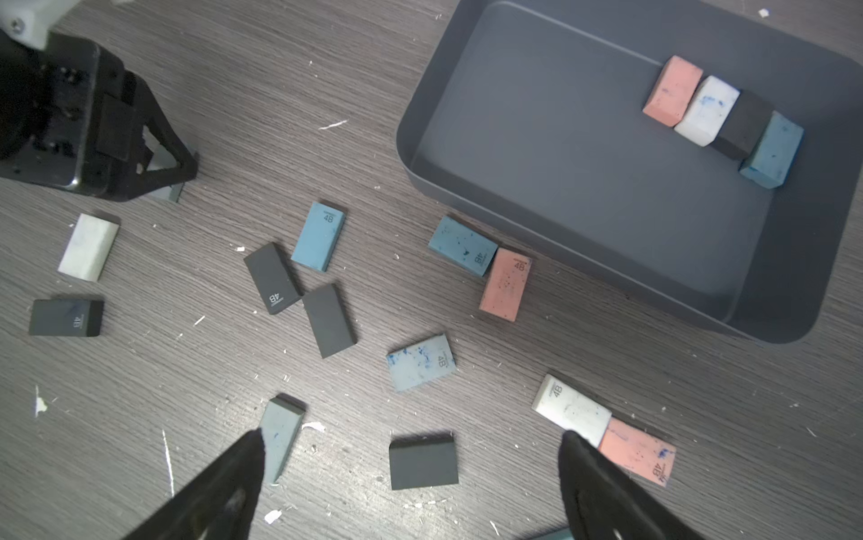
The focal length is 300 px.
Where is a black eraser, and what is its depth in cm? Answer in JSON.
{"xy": [423, 460], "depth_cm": 19.9}
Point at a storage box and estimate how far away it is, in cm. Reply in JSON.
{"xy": [405, 140], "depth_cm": 21.3}
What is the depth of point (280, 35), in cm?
26.0
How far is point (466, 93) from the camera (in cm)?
24.1
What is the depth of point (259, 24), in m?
0.262
